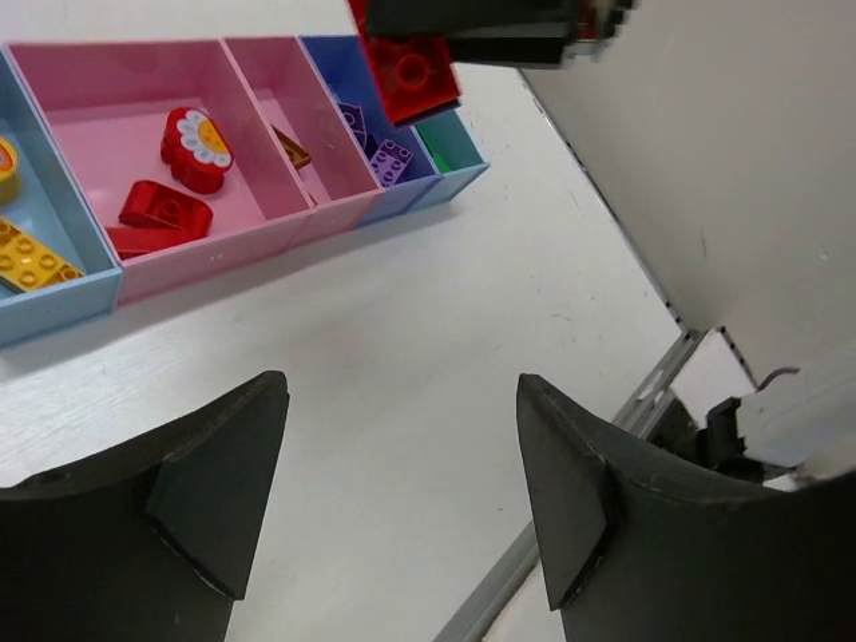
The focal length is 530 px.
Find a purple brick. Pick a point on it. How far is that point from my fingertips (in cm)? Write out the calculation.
Where the fingertips would meet: pixel (399, 385), depth ≈ 14.9 cm
Purple brick: pixel (391, 159), depth ≈ 51.1 cm
Ahead = object depth − fingertip depth = 51.1 − 14.9 = 36.2 cm
Right of the fingertips ≈ -2.1 cm
Down from the fingertips ≈ -17.9 cm
Straight-line distance = √(ahead² + right² + down²) = √(36.2² + (-2.1)² + (-17.9)²) = 40.4 cm
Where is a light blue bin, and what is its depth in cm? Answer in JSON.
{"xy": [48, 210], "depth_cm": 37.3}
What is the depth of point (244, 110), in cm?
43.0
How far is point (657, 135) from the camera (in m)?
0.79
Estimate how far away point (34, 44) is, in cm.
34.5
